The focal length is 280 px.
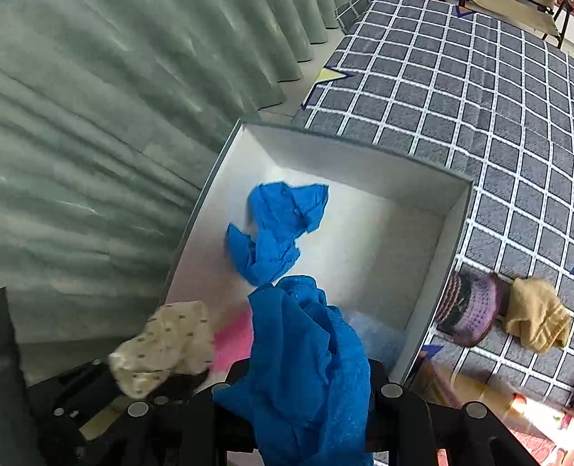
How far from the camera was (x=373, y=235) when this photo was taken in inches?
10.52

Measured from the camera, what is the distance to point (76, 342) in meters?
0.605

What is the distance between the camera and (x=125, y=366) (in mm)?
136

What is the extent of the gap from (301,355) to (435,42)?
17.15 inches

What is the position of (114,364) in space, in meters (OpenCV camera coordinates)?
(-0.111, 0.078, 0.137)

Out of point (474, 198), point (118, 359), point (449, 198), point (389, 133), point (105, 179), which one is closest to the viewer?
point (118, 359)

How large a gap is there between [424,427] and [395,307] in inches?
8.12

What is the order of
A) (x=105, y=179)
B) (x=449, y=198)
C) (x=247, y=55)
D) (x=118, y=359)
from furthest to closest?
(x=247, y=55) → (x=105, y=179) → (x=449, y=198) → (x=118, y=359)

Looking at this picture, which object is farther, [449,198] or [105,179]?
[105,179]

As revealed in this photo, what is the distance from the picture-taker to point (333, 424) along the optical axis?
56mm

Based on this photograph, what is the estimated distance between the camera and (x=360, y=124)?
0.301m

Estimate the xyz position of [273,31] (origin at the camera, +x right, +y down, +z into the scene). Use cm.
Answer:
(-6.1, -69.6, 77.9)

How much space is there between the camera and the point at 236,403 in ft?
0.221

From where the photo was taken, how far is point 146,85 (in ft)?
1.797

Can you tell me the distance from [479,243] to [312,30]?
1141 millimetres

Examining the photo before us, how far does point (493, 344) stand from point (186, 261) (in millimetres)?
304

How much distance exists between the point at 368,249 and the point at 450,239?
94mm

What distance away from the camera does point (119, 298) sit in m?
0.744

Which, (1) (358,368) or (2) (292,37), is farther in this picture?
(2) (292,37)

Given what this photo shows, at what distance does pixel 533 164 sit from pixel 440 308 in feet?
0.706

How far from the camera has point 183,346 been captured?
150 millimetres

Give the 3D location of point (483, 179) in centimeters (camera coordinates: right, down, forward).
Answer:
(20.7, -6.4, 24.1)

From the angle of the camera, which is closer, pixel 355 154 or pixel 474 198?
pixel 355 154
